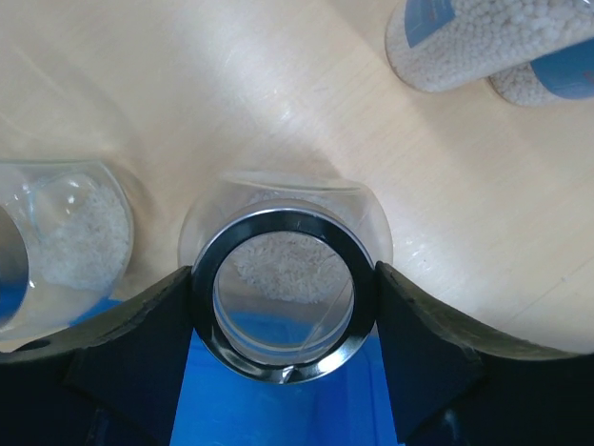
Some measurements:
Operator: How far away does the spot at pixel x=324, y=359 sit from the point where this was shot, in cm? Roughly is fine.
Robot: 14 centimeters
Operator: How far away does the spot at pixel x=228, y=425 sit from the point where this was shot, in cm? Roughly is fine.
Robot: 26 centimeters
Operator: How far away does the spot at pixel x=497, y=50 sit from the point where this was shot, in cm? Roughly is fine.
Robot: 14 centimeters
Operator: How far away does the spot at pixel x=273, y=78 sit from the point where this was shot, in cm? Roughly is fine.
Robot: 22 centimeters
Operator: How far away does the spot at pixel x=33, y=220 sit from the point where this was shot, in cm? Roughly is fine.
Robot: 15 centimeters
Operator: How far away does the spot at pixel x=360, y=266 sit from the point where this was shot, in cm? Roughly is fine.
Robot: 13 centimeters
